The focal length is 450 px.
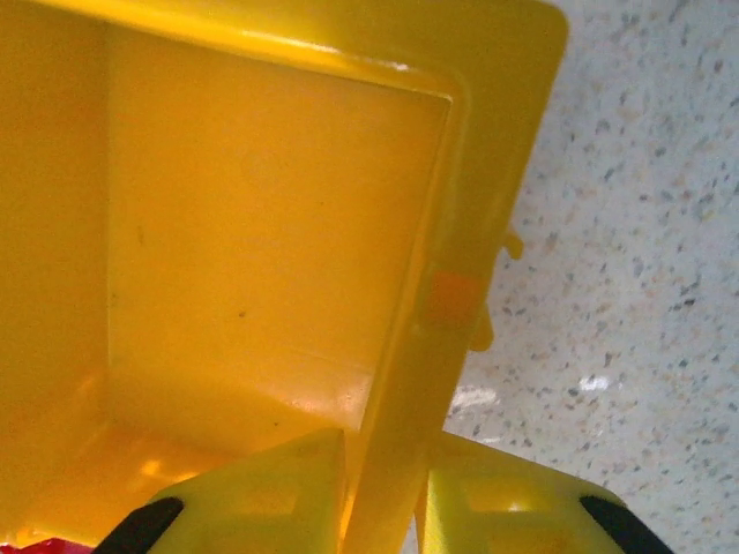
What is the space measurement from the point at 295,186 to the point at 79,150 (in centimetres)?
5.5

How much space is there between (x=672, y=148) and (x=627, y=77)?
0.073 ft

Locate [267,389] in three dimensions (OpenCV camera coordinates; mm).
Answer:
(-33, 34, 142)

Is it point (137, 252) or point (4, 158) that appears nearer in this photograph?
point (4, 158)

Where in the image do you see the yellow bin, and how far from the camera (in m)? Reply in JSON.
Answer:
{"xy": [266, 231], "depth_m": 0.124}

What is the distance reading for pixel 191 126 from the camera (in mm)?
117

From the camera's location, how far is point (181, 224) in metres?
0.13

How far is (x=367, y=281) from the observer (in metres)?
0.13

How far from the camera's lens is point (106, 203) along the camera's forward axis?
128mm

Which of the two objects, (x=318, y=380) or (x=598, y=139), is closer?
(x=598, y=139)

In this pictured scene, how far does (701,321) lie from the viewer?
0.432ft

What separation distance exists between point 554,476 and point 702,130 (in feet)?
0.33

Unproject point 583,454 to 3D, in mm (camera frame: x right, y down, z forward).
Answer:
(73, 59, 154)

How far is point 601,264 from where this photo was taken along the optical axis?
0.13m

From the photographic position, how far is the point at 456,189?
6.2cm

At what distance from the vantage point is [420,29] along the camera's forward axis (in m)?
0.06

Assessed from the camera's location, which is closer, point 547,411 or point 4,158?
point 4,158

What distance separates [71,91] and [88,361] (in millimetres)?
80
